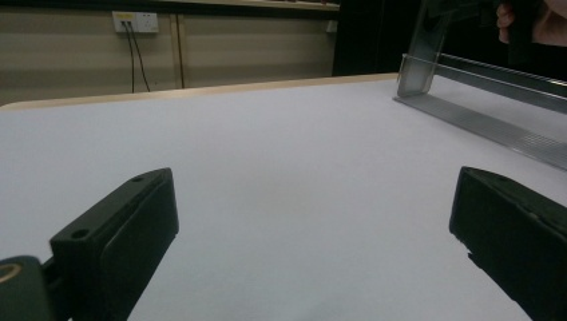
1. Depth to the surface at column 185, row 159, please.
about 27.6 centimetres
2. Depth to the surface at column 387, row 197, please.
about 25.3 centimetres
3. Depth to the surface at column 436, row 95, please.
about 51.9 centimetres
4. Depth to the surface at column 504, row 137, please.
about 38.8 centimetres
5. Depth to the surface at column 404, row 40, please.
about 136.7 centimetres
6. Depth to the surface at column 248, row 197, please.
about 23.8 centimetres
